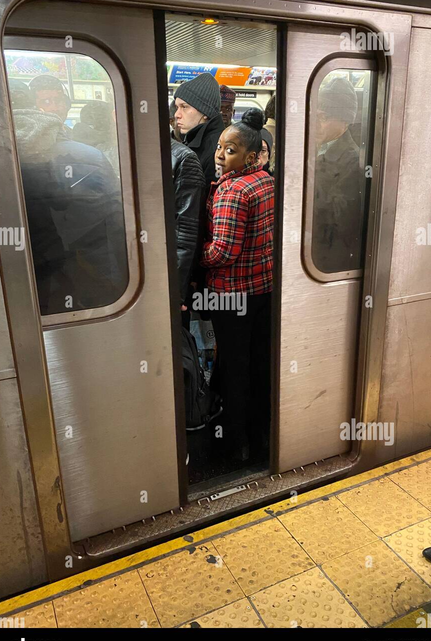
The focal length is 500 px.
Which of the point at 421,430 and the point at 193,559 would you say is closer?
the point at 193,559

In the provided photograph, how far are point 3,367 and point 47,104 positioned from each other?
1001 millimetres

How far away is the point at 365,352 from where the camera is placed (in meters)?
2.79

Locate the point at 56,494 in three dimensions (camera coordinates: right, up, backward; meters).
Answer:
(-0.69, -0.75, -2.15)

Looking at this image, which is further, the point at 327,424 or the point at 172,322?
the point at 327,424

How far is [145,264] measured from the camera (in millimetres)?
2157

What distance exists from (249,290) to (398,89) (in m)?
1.25

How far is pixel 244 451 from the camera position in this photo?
312 centimetres

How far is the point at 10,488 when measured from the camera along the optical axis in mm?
2072

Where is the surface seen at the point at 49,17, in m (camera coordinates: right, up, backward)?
(-0.58, 1.06, -1.74)

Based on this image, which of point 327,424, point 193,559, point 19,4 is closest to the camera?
point 19,4

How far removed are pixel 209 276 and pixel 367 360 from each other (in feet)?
3.35

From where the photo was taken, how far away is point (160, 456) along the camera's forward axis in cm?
247

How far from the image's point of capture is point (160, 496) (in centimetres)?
254

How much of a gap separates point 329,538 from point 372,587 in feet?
1.06

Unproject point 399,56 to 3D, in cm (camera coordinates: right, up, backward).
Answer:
(87, 125, -235)

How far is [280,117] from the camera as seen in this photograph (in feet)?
7.46

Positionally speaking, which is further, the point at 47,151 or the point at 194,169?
the point at 194,169

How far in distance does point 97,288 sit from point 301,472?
1.65m

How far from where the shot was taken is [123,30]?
73.4 inches

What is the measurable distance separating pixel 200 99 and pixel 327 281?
4.28 feet

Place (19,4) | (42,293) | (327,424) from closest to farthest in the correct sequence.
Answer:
(19,4), (42,293), (327,424)

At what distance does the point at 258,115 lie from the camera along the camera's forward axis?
2.70 m
